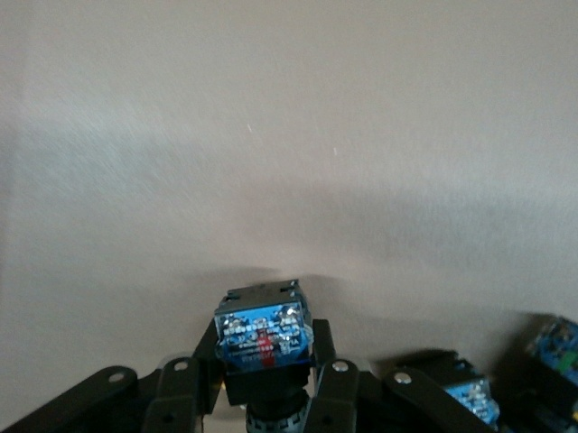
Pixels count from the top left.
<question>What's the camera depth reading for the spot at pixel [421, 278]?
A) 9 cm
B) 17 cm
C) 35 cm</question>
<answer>B)</answer>
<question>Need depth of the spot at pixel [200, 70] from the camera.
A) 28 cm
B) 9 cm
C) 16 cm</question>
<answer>C)</answer>
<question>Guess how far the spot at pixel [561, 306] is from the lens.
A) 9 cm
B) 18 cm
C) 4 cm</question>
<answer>B)</answer>
